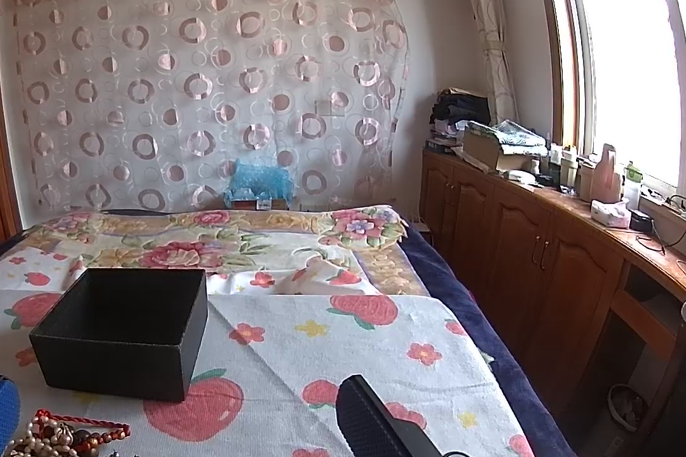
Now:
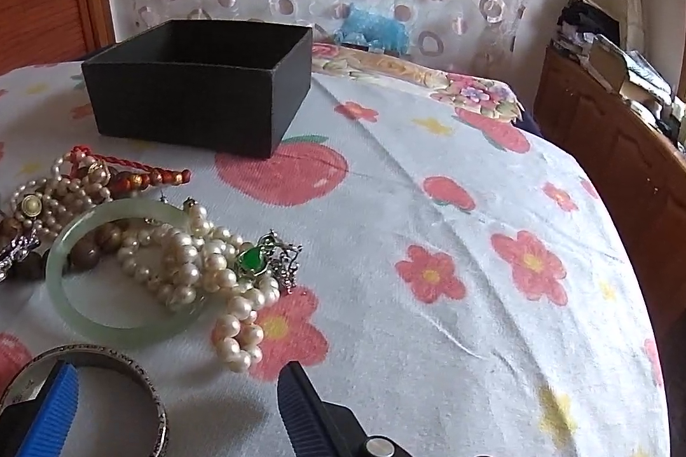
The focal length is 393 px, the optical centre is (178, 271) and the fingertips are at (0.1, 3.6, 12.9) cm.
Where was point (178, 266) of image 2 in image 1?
out of view
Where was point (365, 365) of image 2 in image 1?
out of view
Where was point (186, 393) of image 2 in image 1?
out of view
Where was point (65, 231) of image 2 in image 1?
out of view
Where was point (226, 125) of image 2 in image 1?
[149, 383]
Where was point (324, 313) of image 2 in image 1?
out of view
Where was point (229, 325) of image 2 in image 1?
out of view
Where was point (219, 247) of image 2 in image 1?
out of view
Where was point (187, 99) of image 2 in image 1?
[116, 368]
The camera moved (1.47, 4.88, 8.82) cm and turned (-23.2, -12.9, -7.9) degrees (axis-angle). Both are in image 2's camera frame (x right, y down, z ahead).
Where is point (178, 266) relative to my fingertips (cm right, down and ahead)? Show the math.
In image 1: out of view, so can't triangulate
Depth by eye: about 14.8 cm
Right of the camera = (x - centre x) * depth / focal length = (178 - 178) * 14.8 / 393 = 0.0 cm
Down from the camera = (y - centre y) * depth / focal length = (266 - 271) * 14.8 / 393 = -0.2 cm
From the fingertips = (right, down, depth) - fingertips = (0.0, -0.2, 14.8) - (0.1, 3.6, 12.9) = (-0.1, -3.8, 1.9) cm
Would closing now pinch that exact spot? no
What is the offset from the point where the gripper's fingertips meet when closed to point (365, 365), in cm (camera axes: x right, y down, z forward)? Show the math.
In image 1: out of view, so can't triangulate
Depth by eye: about 12.9 cm
Right of the camera: about 6.8 cm
Down from the camera: about 3.4 cm
From the fingertips = (right, down, depth) - fingertips = (6.8, 3.4, 12.9) - (0.1, 3.6, 12.9) = (6.7, -0.2, 0.0) cm
Would closing now pinch that exact spot? no
